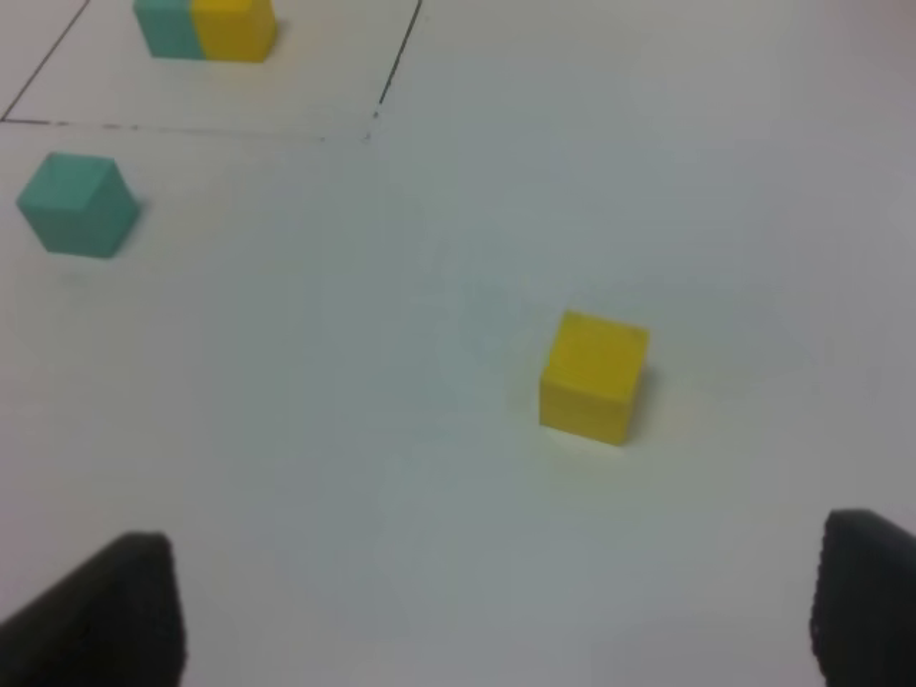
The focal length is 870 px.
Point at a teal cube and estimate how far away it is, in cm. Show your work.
Location: (79, 205)
Opposite edges: (74, 254), (83, 155)
Span in the image = √((83 - 74)² + (254 - 155)²) = 99 px
Physical span ≈ 5.3 cm
Distance = focal length × physical span / span in the image = 870 × 5.3 / 99 = 46.6 cm
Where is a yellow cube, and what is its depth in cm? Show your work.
Location: (594, 375)
Opposite edges: (577, 434), (605, 319)
Span in the image = √((605 - 577)² + (434 - 319)²) = 118 px
Physical span ≈ 5.3 cm
Distance = focal length × physical span / span in the image = 870 × 5.3 / 118 = 39.1 cm
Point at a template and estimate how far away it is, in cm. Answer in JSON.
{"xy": [208, 26], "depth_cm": 56.3}
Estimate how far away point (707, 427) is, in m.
0.392
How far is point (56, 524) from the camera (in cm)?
37.8
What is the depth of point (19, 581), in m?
0.362
